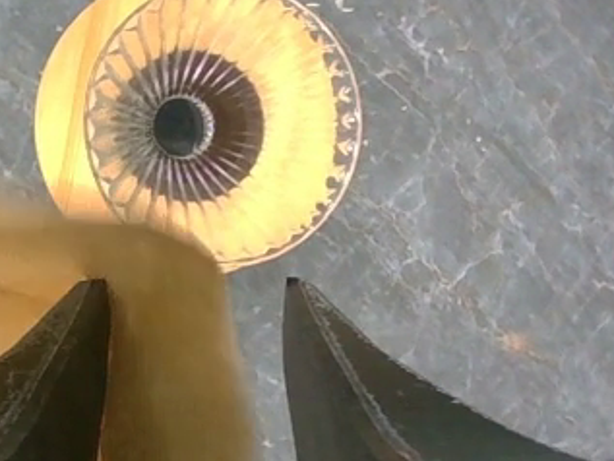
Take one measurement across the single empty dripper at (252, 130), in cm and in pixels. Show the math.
True size ~ 11.5 cm
Edges: (97, 58), (350, 175)
Size in the image = sqrt((350 - 97)**2 + (175 - 58)**2) = 279 px
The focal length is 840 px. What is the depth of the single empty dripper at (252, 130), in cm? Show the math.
Distance = focal length * true size / size in the image = 840 * 11.5 / 279 = 34.6 cm
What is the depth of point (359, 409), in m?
0.088
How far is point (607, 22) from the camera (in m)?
0.543
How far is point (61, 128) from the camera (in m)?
0.314
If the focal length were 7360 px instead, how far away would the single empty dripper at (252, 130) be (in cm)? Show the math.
Distance = focal length * true size / size in the image = 7360 * 11.5 / 279 = 303.4 cm
